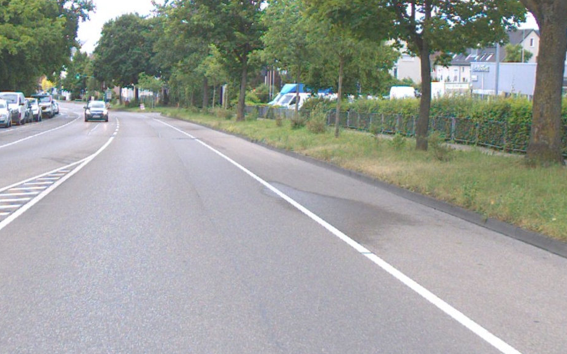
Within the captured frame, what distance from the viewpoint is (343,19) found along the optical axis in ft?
78.7

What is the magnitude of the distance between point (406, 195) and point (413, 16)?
9.90 meters

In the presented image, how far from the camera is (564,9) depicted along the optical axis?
18142mm

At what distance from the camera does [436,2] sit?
83.5 ft

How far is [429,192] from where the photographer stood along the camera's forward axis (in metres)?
16.0

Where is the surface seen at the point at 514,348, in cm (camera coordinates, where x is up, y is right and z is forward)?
(-105, 148, 674)

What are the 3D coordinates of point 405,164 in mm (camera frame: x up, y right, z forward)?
(243, 2446, 20552)

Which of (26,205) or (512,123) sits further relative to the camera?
(512,123)

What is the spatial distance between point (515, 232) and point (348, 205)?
372 centimetres

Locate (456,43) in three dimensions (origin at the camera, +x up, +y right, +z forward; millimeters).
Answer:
(3100, 4179, 24574)

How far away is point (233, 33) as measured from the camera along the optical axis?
55.6 meters

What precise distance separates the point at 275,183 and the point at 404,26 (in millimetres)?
7270

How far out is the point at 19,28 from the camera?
74083 millimetres

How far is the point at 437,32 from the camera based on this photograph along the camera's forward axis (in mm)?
23524

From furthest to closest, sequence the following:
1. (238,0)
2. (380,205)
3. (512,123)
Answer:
(238,0) → (512,123) → (380,205)

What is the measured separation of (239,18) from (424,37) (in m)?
31.6

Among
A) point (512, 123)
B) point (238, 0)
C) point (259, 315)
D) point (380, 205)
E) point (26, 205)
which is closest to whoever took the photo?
point (259, 315)

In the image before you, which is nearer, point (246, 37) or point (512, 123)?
point (512, 123)

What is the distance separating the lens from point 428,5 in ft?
80.9

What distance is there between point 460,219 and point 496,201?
0.56m

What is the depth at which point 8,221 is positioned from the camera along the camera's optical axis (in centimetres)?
1247

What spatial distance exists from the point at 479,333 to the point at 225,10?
168 ft
